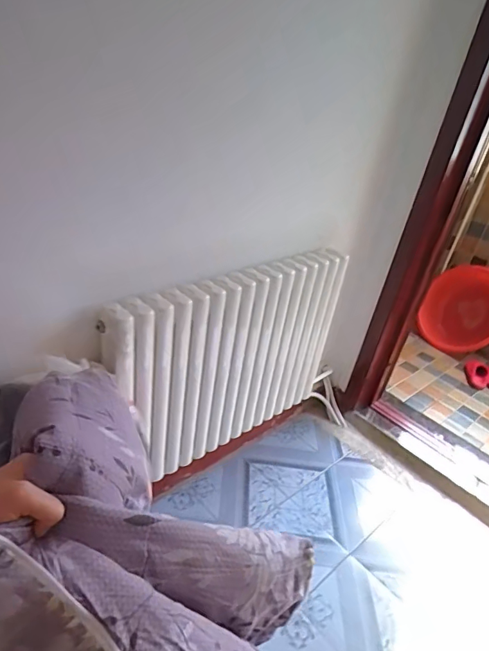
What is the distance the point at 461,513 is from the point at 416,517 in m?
0.201

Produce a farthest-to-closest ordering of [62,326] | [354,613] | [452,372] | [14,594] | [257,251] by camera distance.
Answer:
[452,372] → [257,251] → [354,613] → [62,326] → [14,594]

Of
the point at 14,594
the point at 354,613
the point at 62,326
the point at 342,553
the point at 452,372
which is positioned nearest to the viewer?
the point at 14,594

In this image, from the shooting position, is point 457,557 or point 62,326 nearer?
point 62,326

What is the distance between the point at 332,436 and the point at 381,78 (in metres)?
1.449

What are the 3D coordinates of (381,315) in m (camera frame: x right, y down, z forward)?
(0.594, -0.041, 1.959)

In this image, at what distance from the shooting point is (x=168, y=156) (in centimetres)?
90.9

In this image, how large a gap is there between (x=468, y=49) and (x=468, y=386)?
1.723 m

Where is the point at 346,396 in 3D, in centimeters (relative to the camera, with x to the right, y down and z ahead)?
(50.8, 35.6, 220.9)

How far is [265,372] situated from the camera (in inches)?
63.60

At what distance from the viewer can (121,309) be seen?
1.081 m

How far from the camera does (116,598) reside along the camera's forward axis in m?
0.326

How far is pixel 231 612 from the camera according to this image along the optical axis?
0.429 m

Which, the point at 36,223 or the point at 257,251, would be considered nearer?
the point at 36,223

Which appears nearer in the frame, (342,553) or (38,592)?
(38,592)

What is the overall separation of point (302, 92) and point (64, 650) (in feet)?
4.061

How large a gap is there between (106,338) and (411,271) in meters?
1.314

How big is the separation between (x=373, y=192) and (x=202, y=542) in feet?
5.376

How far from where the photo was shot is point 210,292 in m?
1.242

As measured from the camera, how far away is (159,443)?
4.363ft

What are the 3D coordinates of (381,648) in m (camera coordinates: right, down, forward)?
(0.429, 1.013, 1.346)

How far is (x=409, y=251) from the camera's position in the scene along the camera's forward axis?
180.0 cm

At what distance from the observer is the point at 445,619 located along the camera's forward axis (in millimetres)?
1451
